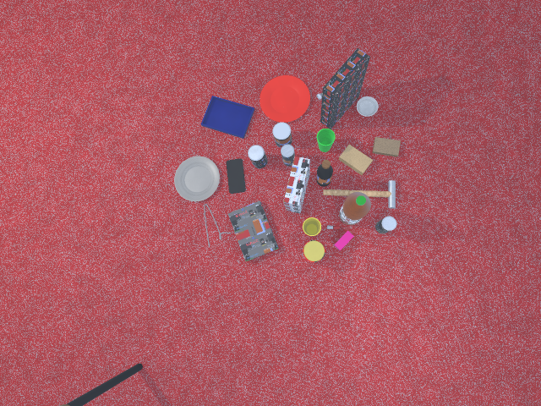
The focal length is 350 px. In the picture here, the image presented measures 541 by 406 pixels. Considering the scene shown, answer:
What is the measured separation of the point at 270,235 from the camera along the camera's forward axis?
1.402 metres

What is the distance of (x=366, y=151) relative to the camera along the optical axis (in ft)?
4.766

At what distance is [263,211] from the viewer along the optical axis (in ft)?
4.670

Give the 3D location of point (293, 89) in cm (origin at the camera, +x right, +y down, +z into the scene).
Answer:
(10.3, -50.3, 153.5)

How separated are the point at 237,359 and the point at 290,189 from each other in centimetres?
70.0

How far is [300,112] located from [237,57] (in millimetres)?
403

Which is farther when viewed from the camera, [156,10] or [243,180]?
[156,10]

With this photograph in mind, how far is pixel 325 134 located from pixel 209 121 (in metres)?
0.522

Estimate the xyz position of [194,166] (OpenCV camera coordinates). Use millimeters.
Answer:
(-332, -161, 1521)

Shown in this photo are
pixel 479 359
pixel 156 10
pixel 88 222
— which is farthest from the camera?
pixel 156 10

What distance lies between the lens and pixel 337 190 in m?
1.413

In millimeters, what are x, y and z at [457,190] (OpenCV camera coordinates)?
(746, -49, 1383)

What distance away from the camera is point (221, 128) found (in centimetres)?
154.1

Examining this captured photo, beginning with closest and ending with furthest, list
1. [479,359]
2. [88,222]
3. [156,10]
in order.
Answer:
[479,359] < [88,222] < [156,10]

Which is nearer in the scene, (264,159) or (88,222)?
(264,159)

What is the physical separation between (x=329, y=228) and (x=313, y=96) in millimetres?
585

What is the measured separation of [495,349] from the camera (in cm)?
126.7

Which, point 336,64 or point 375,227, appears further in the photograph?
point 336,64

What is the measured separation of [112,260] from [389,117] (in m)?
1.331

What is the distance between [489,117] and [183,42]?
4.548 feet

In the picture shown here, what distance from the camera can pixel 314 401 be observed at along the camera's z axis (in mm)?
1303

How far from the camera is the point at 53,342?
4.773 ft

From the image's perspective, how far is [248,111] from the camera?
5.058 feet
